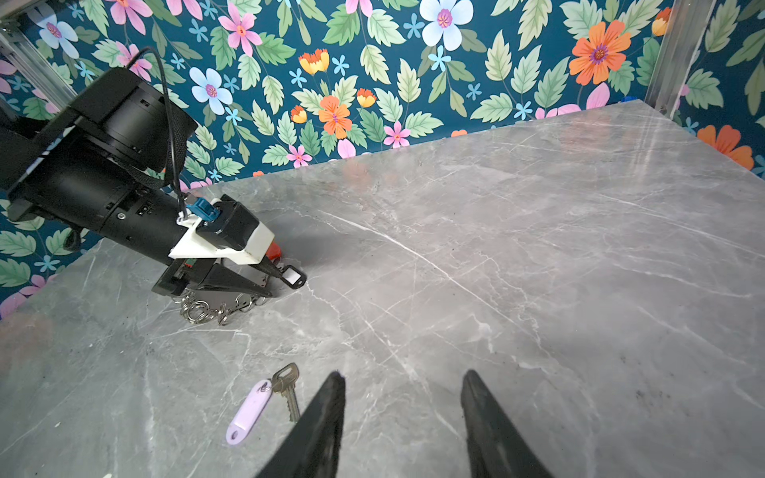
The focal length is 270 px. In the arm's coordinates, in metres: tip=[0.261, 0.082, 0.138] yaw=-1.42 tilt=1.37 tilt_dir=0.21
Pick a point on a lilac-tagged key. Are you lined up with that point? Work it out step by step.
Lilac-tagged key: pixel (256, 400)
Spot straight below the gripper: (453, 475)
Gap right in the image ≈ -0.169 m
Gap up in the image ≈ 0.056 m
Image right, in the arm's axes = (cos(yaw), sin(yaw)) = (cos(-1.42), sin(-1.42)) = (0.150, -0.989)
Image up, in the arm's axes = (-sin(yaw), cos(yaw)) = (0.989, 0.150)
Move = gap right · image right + gap up · image up = -0.169 · (0.150, -0.989) + 0.056 · (0.989, 0.150) = (0.030, 0.176) m
Goal = tip + move = (0.261, 0.082) + (0.030, 0.176) = (0.291, 0.258) m
Length of the move = √(0.030² + 0.176²) = 0.179 m
Lined up (within 0.02 m)? 0.179 ≥ 0.02, so no
